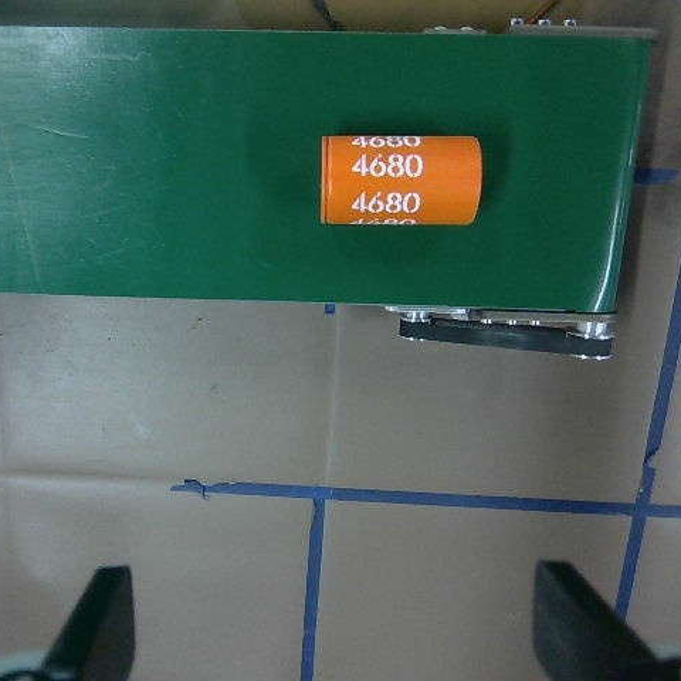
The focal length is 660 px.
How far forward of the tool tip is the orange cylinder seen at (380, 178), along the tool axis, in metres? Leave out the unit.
0.189
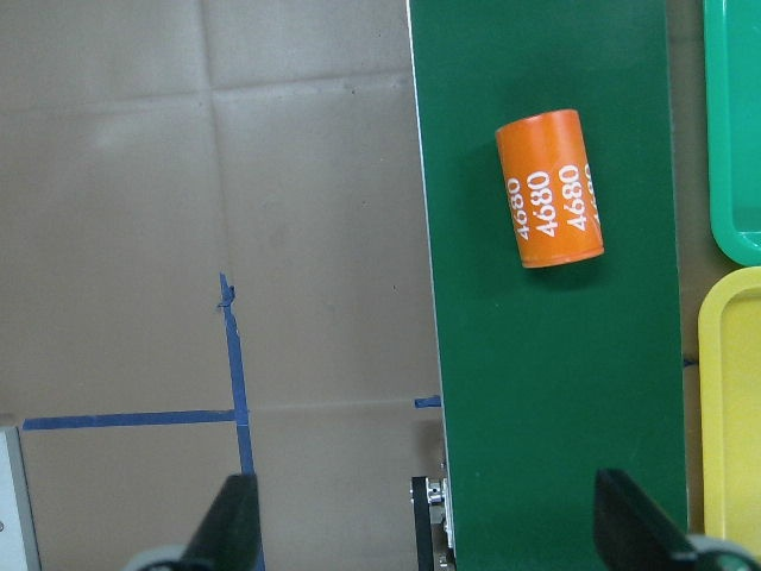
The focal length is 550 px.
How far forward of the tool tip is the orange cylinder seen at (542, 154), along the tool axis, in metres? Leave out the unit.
0.152
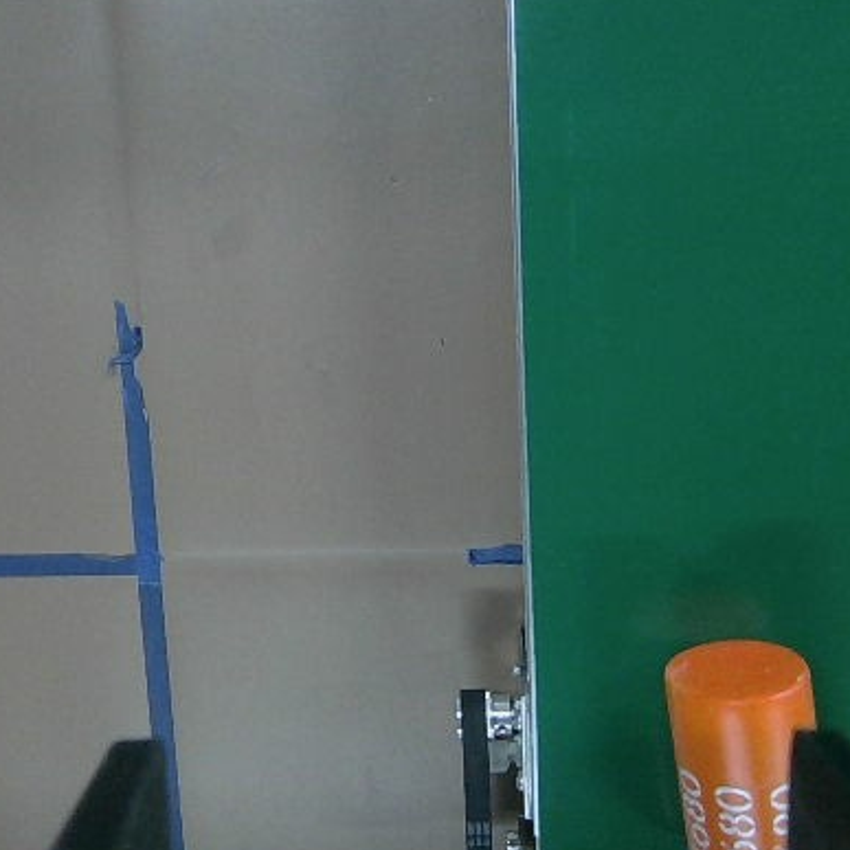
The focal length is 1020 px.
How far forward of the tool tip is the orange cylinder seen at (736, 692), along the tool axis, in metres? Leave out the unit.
0.137
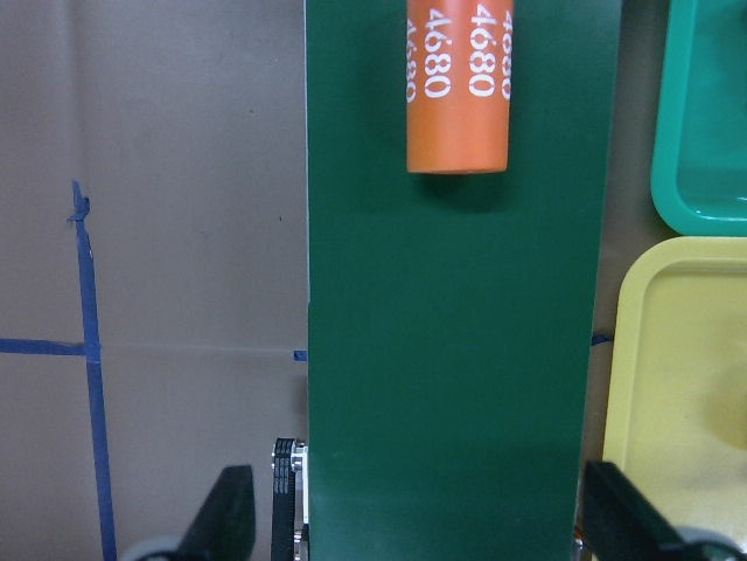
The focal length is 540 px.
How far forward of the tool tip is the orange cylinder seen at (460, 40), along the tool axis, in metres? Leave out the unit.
0.071
